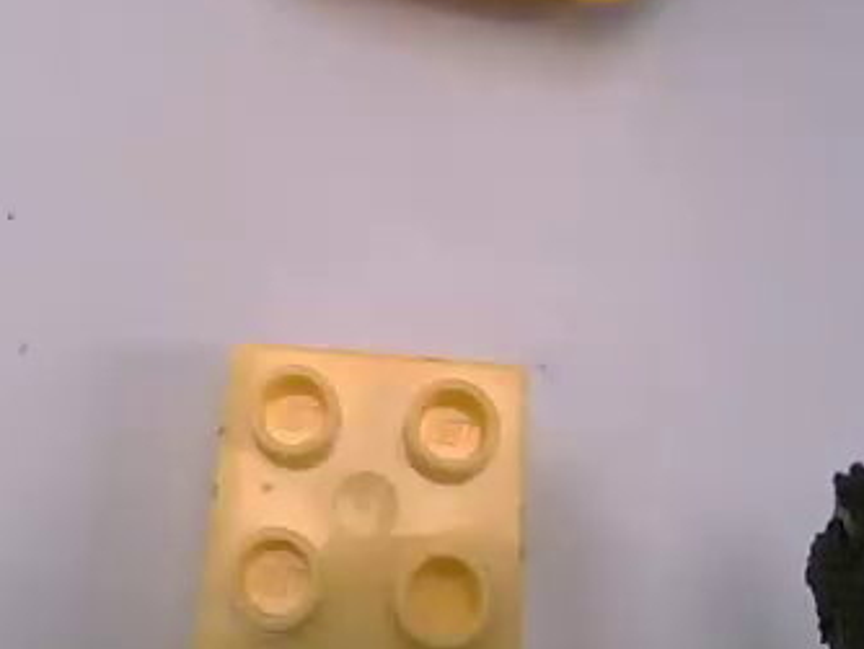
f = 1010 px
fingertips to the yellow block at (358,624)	1.0 centimetres
